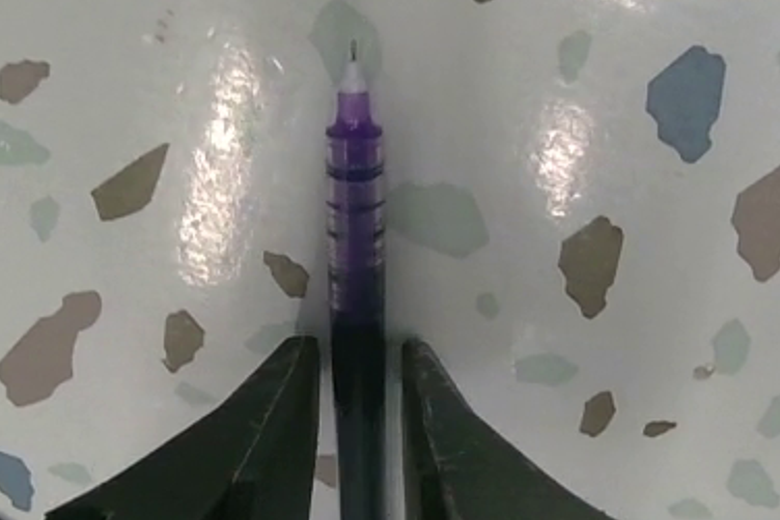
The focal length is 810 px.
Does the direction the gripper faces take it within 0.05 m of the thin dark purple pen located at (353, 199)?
yes
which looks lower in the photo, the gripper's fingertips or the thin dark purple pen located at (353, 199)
the gripper's fingertips
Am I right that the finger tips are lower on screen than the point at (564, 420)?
no
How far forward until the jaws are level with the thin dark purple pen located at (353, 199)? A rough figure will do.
1 cm
